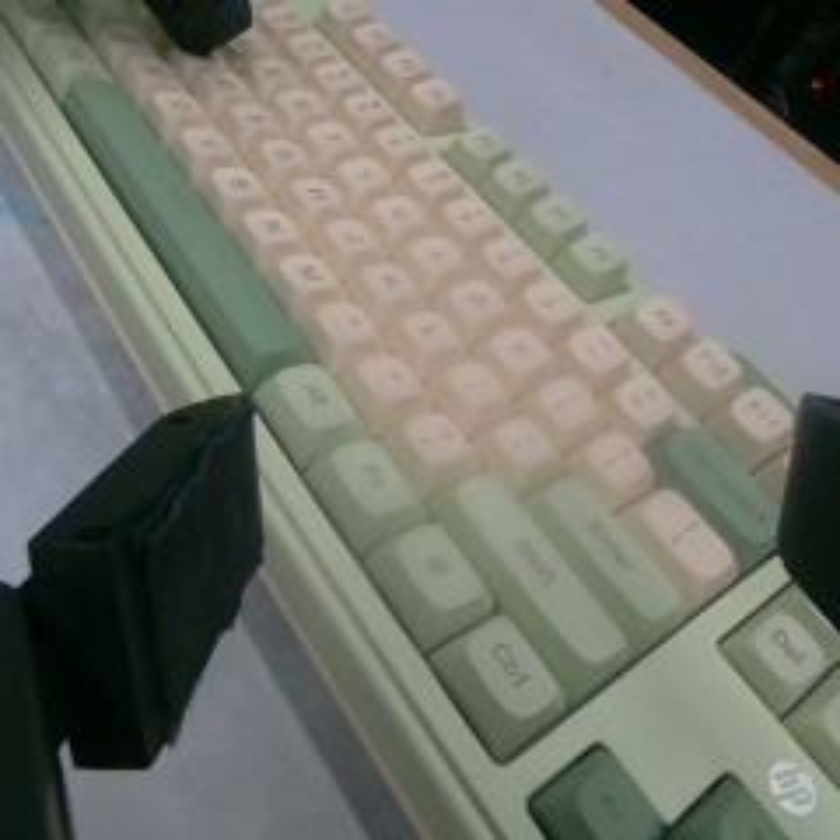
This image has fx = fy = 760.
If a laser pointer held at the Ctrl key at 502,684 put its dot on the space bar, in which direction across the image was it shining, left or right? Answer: Left.
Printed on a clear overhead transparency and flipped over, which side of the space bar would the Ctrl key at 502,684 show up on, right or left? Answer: Left.
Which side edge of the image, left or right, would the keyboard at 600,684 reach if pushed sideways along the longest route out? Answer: Left.
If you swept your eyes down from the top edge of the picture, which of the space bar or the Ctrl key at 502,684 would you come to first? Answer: The space bar.
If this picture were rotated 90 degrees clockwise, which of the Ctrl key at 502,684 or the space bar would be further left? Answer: The Ctrl key.
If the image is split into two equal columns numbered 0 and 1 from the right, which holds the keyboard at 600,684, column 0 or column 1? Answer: Column 0.
